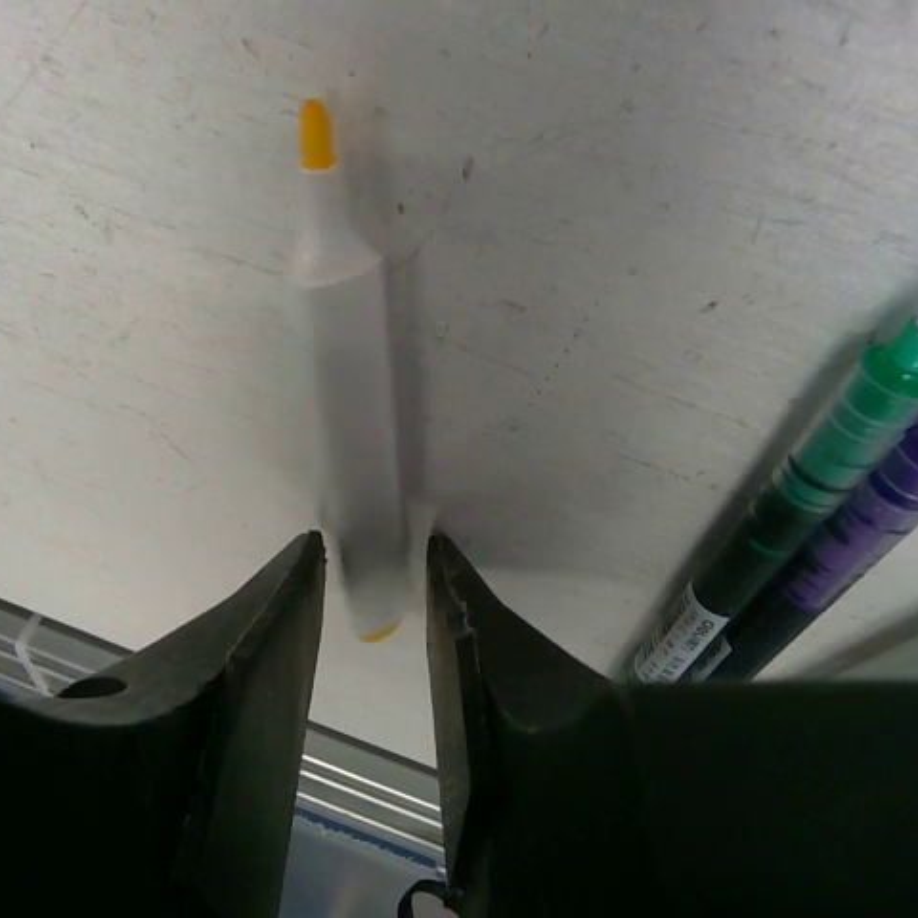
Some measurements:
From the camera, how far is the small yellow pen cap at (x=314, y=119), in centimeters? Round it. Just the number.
9
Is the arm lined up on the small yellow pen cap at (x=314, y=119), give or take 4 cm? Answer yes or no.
no
